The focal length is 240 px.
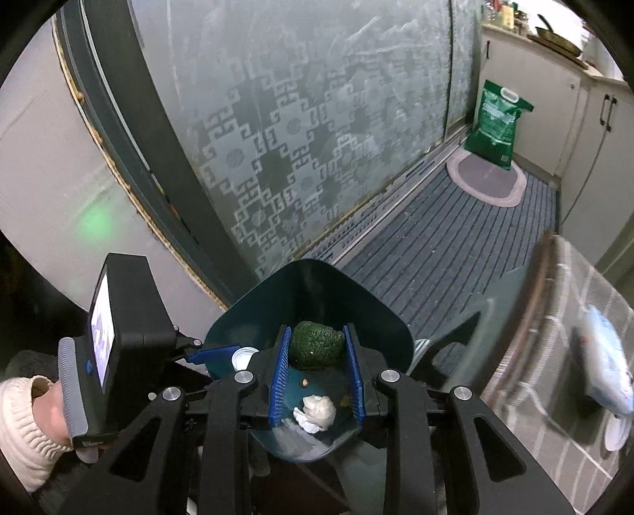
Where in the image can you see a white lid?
(616, 433)

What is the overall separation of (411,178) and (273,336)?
0.64m

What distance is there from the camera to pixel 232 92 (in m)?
0.23

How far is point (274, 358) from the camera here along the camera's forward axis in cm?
8.9

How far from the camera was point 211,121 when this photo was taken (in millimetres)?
239

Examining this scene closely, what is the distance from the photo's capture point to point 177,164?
23.7cm

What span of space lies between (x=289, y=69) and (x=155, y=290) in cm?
33.2

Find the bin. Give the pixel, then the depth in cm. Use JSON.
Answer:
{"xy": [380, 317], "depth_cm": 31.1}

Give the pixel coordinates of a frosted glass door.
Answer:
(297, 138)

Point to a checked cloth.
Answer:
[562,356]

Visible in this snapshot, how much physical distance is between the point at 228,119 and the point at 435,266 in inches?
24.20

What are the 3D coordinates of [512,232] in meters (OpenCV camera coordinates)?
(0.703, -0.125, 0.655)

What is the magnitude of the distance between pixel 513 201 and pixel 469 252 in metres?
0.43

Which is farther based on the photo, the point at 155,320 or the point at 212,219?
the point at 212,219

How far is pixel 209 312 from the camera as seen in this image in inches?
14.34

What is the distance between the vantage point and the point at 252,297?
0.33 meters

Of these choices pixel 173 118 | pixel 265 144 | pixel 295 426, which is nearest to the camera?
pixel 173 118

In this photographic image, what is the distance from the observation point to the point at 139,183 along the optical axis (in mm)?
200

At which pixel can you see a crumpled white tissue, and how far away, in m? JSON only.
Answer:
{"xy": [317, 410], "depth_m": 0.441}

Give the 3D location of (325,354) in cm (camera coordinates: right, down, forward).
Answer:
(0.4, 3.8, 10.3)

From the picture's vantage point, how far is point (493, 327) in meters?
0.14

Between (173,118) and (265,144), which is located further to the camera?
(265,144)

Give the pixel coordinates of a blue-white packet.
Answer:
(606, 364)
